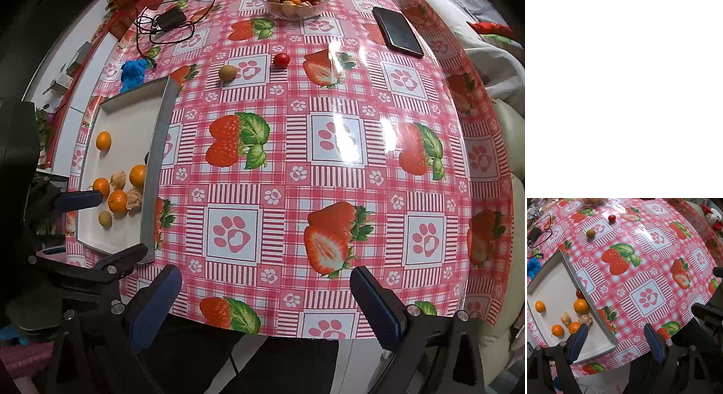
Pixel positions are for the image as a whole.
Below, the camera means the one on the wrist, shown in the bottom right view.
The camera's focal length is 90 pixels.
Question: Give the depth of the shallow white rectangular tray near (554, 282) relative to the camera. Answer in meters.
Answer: 0.211 meters

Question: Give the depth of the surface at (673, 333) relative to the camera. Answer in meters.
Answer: 0.234 meters

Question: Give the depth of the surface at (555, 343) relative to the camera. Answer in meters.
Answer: 0.206 meters

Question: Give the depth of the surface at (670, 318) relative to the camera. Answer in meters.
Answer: 0.234 meters

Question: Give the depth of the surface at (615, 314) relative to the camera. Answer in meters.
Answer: 0.224 meters

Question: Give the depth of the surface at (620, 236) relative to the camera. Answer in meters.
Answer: 0.229 meters

